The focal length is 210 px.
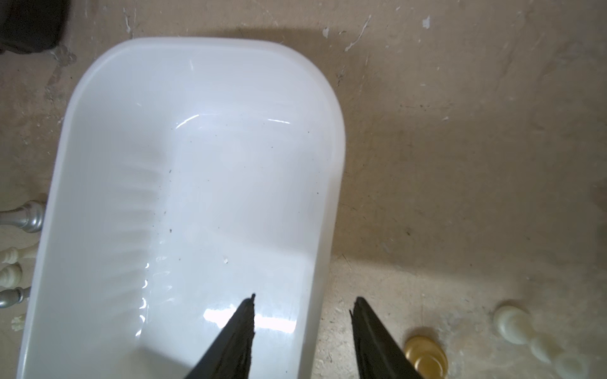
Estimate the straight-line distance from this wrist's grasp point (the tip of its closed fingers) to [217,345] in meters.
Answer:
0.039

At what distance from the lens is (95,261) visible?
148 millimetres

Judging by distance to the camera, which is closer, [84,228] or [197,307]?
[84,228]

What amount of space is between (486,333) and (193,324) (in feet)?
0.683

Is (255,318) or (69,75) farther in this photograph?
(69,75)

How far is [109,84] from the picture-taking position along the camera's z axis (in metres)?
0.135

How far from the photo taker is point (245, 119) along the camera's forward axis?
0.169 m

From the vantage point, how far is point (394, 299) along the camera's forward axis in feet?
0.477

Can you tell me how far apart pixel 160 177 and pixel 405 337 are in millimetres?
220

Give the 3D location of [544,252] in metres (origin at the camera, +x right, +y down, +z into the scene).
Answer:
(0.149, 0.037, 0.131)

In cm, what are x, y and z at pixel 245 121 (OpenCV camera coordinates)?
(-4.4, -5.0, 16.9)

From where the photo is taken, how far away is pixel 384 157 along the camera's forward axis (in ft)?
0.498

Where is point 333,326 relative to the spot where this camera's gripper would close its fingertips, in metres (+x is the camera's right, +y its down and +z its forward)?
(0.022, 0.041, 0.057)

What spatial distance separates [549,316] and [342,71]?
0.651 feet

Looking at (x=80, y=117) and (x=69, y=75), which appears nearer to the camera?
(x=80, y=117)

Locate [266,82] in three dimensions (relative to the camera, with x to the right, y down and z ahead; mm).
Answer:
(-21, -59, 128)

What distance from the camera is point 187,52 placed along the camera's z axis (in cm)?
11.7

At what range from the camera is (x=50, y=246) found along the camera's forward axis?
0.414 feet

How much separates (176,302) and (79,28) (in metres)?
0.273

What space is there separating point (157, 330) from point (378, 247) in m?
0.190

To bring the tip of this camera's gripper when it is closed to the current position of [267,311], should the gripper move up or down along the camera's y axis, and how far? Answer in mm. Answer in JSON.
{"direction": "down", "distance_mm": 35}

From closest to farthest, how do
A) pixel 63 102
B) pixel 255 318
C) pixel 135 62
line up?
pixel 135 62 < pixel 255 318 < pixel 63 102

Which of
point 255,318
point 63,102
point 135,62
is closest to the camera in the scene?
point 135,62

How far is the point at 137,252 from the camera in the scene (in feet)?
0.570

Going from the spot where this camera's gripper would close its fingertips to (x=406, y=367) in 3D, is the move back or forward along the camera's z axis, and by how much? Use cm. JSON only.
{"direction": "back", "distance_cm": 3.5}

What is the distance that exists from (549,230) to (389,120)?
0.115 metres

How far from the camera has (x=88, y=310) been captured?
147mm
